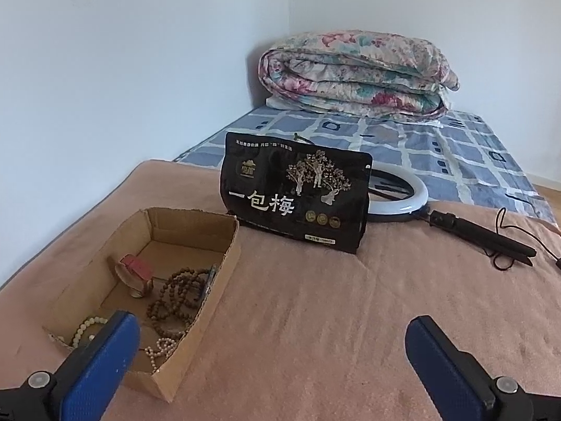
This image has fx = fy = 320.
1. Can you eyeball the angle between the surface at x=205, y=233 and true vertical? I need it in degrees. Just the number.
11
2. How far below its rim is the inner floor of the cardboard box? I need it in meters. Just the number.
0.055
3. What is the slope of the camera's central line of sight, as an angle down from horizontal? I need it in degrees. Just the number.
31
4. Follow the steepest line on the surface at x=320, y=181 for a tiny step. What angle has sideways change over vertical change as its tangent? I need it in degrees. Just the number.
11
